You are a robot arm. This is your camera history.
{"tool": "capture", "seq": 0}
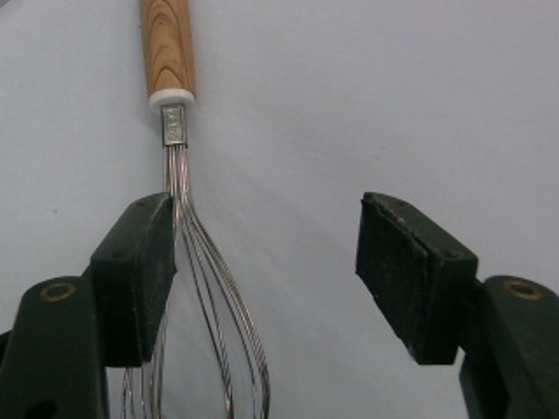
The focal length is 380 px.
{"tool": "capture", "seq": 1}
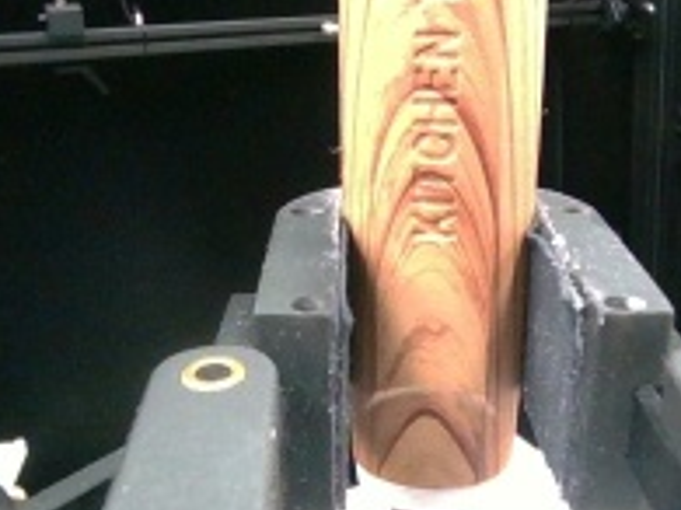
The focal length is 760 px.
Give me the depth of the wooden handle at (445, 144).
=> The depth is 89 mm.
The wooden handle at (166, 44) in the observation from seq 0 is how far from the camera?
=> Around 160 mm.
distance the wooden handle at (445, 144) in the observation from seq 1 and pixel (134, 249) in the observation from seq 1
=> They're about 998 mm apart.
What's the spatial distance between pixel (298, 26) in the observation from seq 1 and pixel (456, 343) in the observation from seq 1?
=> Approximately 998 mm.
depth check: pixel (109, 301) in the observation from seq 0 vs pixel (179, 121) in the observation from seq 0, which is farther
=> Pixel (179, 121) in the observation from seq 0, I'd say.
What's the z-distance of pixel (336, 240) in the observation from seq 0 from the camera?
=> Approximately 176 mm.
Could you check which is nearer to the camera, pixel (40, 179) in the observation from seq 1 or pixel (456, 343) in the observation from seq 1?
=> Pixel (456, 343) in the observation from seq 1 is nearer the lens.
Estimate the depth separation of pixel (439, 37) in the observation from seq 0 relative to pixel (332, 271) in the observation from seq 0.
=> Roughly 47 mm farther from the camera.
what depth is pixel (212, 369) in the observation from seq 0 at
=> Looks like 150 mm.
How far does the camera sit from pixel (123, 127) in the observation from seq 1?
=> Depth: 1003 mm.
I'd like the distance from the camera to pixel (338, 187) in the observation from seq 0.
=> 183 mm.
